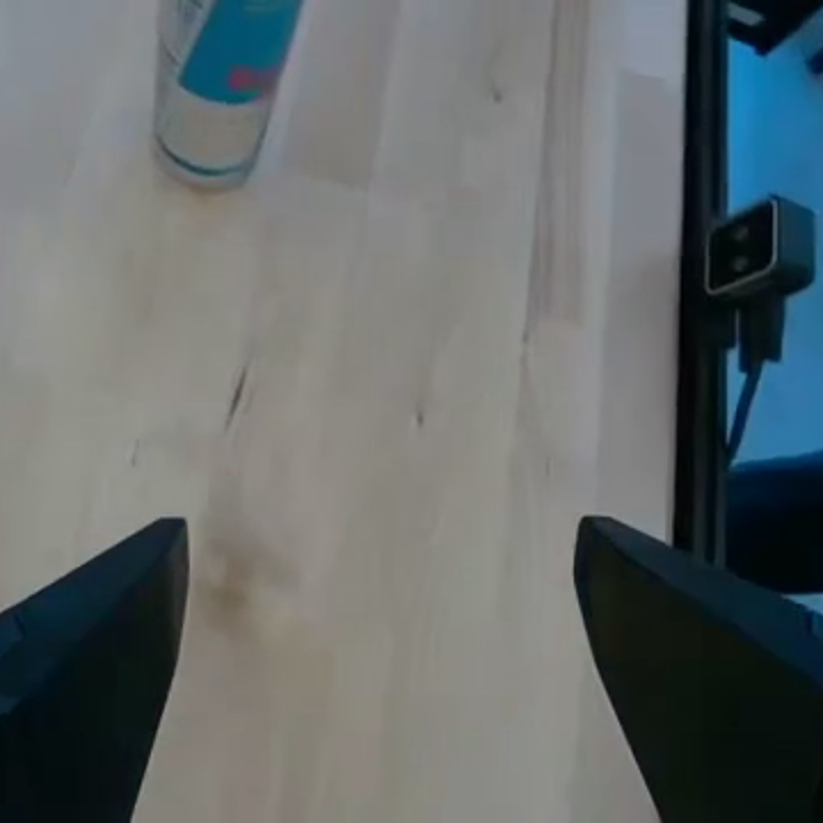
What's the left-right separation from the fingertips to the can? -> About 4.1 cm to the left.
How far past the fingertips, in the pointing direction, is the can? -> It's 20.7 cm.
